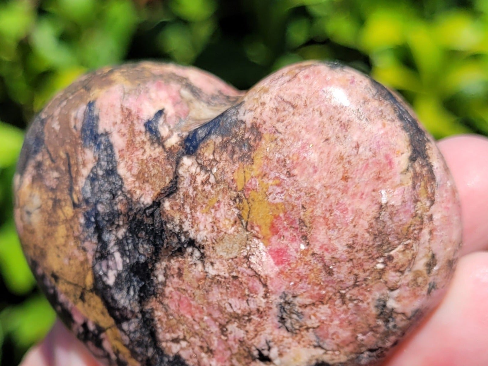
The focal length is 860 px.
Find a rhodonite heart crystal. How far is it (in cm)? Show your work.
Pixel: (237, 242)
Edge pixels: (18, 205), (448, 277)
Size in pixels = √((448 - 18)² + (277 - 205)²) = 436 px
Actual size ≈ 6.6 cm
Distance = focal length × actual size / size in pixels = 860 × 6.6 / 436 = 13.0 cm
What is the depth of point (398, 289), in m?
0.13
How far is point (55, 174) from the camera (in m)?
0.14
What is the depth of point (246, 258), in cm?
12.8
